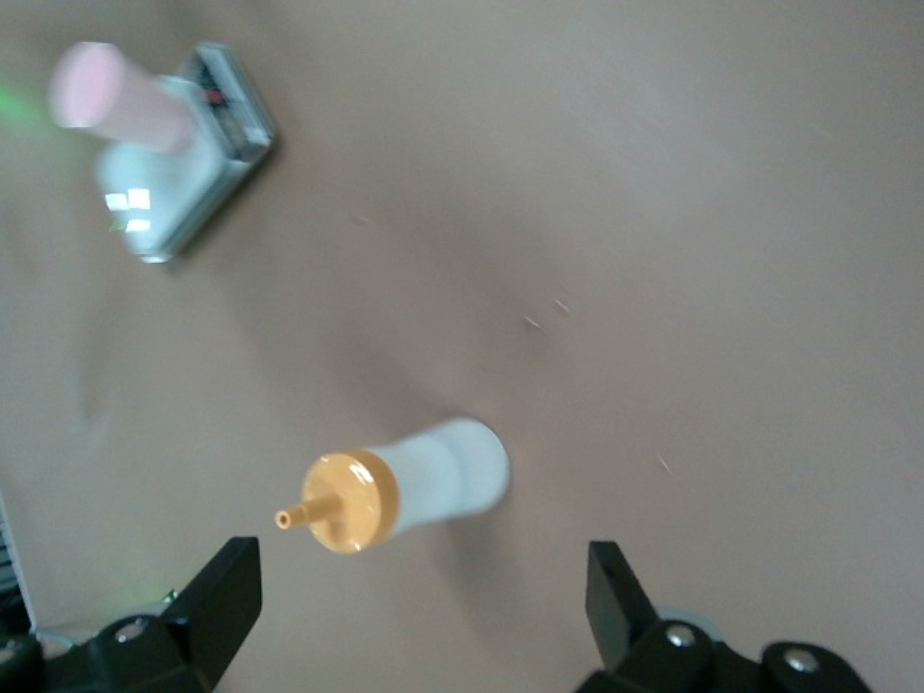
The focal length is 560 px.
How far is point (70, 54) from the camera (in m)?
0.731
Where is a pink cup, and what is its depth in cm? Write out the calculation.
Pixel: (101, 93)
Edge pixels: (114, 139), (134, 62)
Span in the image = √((134 − 114)² + (139 − 62)²) = 80 px
Physical span ≈ 7.3 cm
Depth = focal length × physical span / span in the image = 560 × 7.3 / 80 = 51.1 cm
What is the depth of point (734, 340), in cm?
35.8
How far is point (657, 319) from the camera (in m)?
0.380
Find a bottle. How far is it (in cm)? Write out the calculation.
Pixel: (367, 494)
Edge pixels: (379, 447), (403, 530)
Span in the image = √((403 − 379)² + (530 − 447)²) = 86 px
Physical span ≈ 4.6 cm
Depth = focal length × physical span / span in the image = 560 × 4.6 / 86 = 30.0 cm
